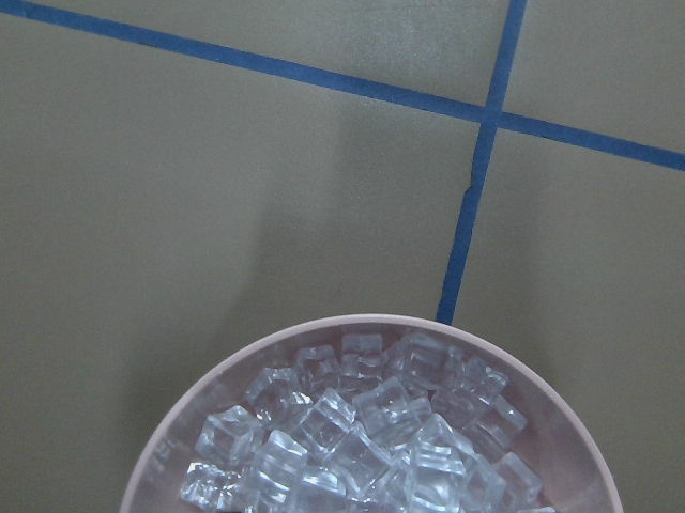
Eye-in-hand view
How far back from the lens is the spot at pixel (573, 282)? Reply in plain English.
It's about 29.5 cm away.
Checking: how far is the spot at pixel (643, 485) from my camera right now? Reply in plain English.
The spot at pixel (643, 485) sits about 29.0 cm away.
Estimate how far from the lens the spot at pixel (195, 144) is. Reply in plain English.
The depth is 29.8 cm.
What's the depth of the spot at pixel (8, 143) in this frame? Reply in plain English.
It's 29.8 cm away.
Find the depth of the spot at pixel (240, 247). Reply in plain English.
Roughly 29.6 cm.
